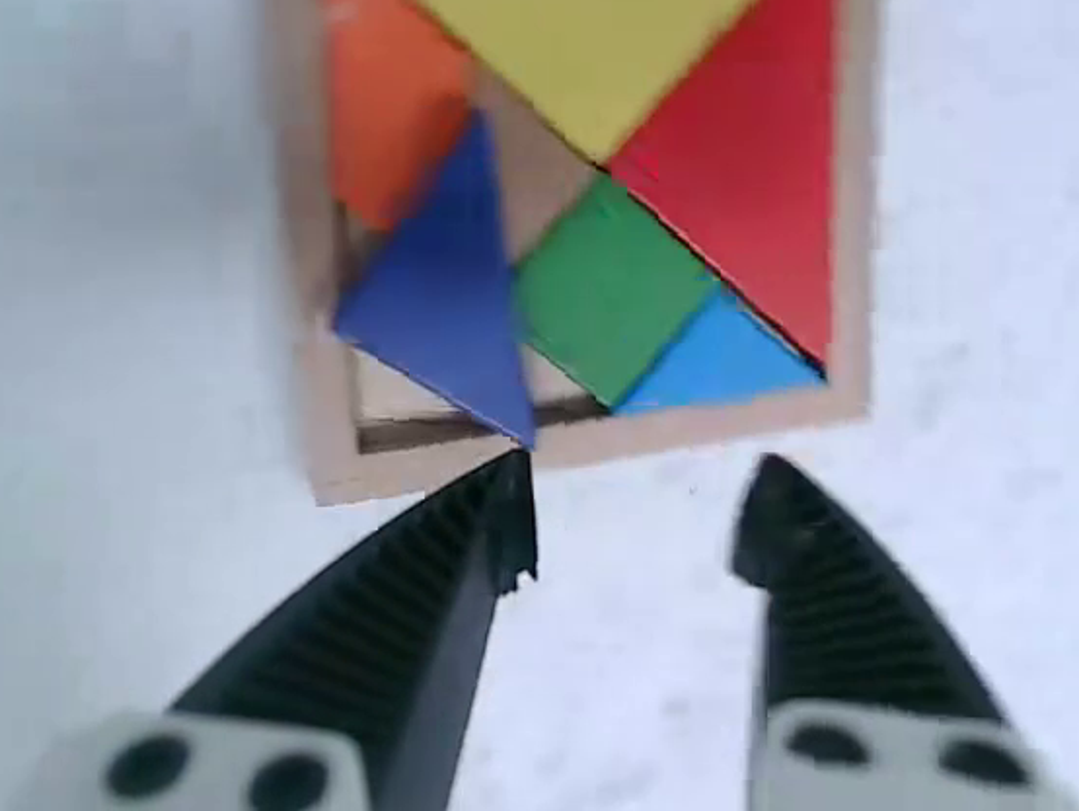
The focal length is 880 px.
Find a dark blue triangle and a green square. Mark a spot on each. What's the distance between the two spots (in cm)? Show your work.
Dark blue triangle: pixel (441, 275), depth ≈ 16.5 cm
Green square: pixel (614, 287), depth ≈ 17.4 cm
Difference across the image ≈ 3.3 cm
Depth difference = 17.4 - 16.5 = 0.9 cm
Straight-line distance = sqrt(difference across the image^2 + depth difference^2) = sqrt(3.3^2 + 0.9^2) = 3.4 cm
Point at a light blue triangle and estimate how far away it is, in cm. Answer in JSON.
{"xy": [721, 363], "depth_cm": 18.2}
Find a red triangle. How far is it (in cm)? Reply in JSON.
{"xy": [760, 149], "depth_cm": 16.9}
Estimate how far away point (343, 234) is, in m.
0.164
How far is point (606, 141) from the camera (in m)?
0.164
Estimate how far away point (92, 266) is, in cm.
16.0
